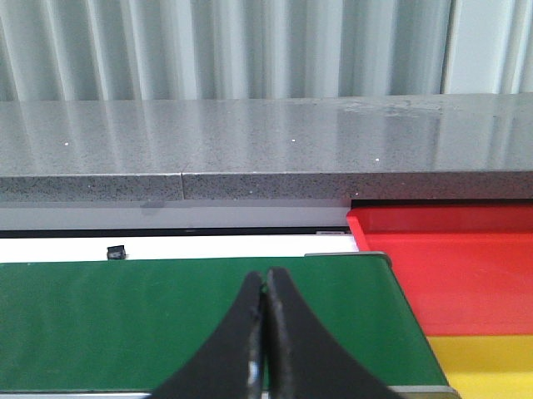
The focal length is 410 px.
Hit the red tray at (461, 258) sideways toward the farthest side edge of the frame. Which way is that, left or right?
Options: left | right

left

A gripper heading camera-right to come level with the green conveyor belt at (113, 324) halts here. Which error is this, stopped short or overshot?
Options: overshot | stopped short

overshot

